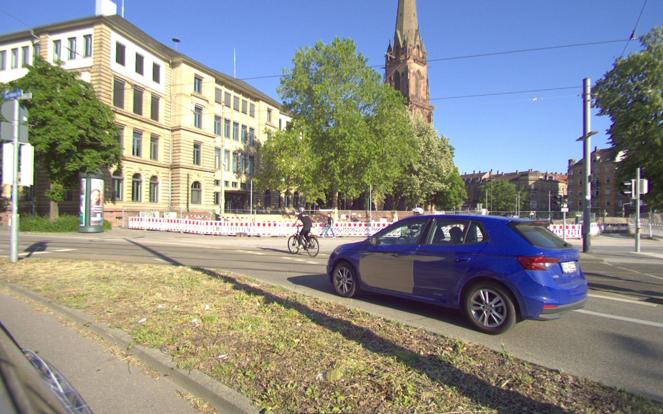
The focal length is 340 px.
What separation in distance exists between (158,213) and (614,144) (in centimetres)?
5129

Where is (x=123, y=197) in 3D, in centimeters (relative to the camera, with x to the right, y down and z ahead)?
(-2086, -80, 3547)

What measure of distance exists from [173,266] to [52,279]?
3.27m

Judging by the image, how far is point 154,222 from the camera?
28884 millimetres

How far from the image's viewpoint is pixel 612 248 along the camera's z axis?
3.81m

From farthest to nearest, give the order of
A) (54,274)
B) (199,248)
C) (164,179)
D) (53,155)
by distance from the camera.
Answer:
1. (164,179)
2. (53,155)
3. (199,248)
4. (54,274)

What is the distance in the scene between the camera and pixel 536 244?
389 centimetres

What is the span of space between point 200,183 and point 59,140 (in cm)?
2024

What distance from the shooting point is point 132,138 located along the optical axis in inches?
1430

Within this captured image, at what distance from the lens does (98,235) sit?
24.7 m

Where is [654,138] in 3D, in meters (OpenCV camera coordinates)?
(30.75, -6.11, 32.32)

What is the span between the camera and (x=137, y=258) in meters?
11.8

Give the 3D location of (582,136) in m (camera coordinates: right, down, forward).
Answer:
(11.14, -2.94, 14.99)

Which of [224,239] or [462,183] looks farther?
[462,183]

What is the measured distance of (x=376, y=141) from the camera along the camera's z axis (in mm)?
40033

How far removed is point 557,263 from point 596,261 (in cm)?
36

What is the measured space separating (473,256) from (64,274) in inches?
328

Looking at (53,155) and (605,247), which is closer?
(605,247)

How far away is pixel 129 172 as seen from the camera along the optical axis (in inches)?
1415

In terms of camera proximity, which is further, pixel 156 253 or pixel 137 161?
pixel 137 161

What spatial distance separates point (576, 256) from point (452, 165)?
46.4m

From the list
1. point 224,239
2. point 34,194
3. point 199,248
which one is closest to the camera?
point 199,248

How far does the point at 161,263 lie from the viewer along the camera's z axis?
10.5m
